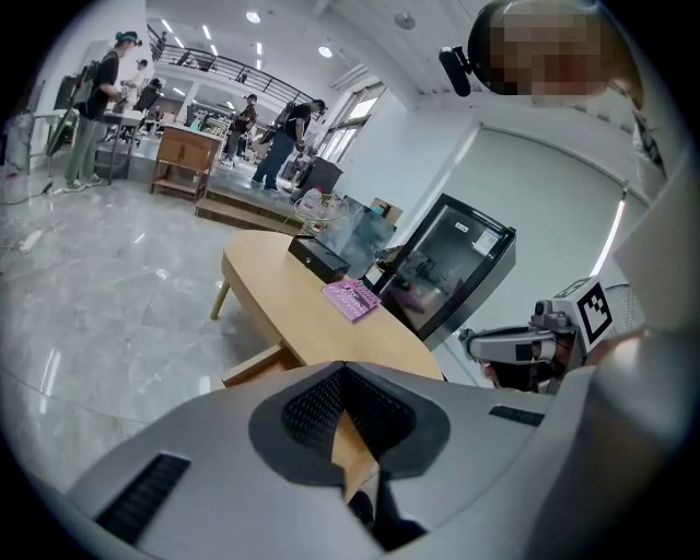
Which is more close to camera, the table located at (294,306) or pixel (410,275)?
the table located at (294,306)
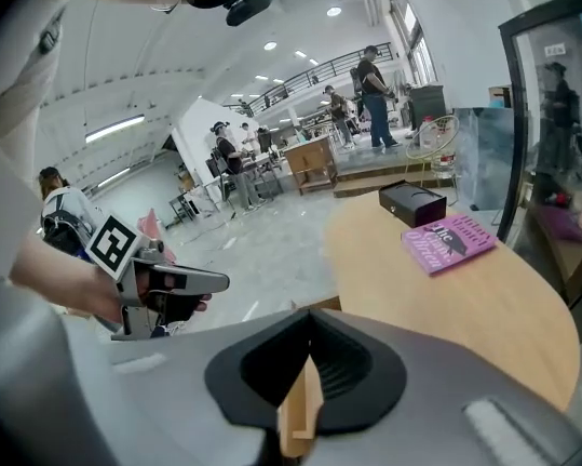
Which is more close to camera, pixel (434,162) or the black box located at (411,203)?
the black box located at (411,203)
